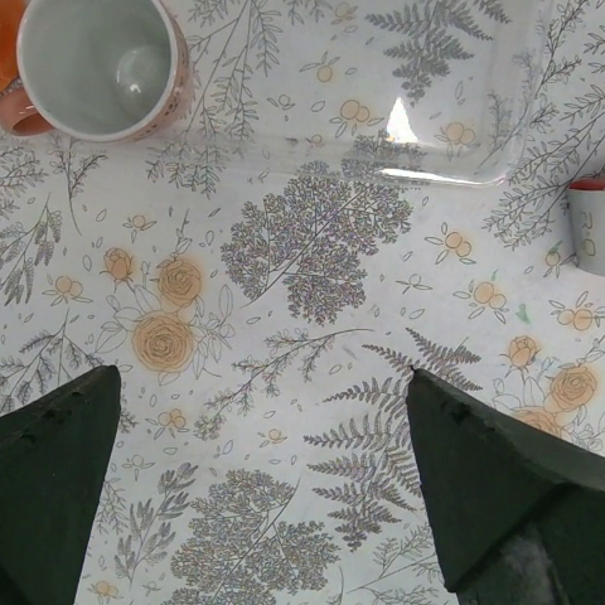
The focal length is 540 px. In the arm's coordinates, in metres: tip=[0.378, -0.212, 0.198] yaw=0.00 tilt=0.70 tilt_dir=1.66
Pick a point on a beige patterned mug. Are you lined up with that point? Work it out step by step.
Beige patterned mug: pixel (102, 57)
Where the gripper would land if it went straight down: (286, 285)
Error right in the image ≈ -0.102 m
Error up in the image ≈ 0.128 m
Image right, in the arm's axes = (cos(yaw), sin(yaw)) = (cos(0.00), sin(0.00)) = (1.000, 0.000)
Image up, in the arm's axes = (-sin(yaw), cos(yaw)) = (0.000, 1.000)
Move = error right · image right + error up · image up = -0.102 · (1.000, 0.000) + 0.128 · (0.000, 1.000) = (-0.102, 0.128) m
New position = tip + move = (0.378, -0.212) + (-0.102, 0.128) = (0.276, -0.084) m
Length of the move = √((-0.102)² + 0.128²) = 0.164 m
Lined up (within 0.02 m)? 0.164 ≥ 0.02, so no
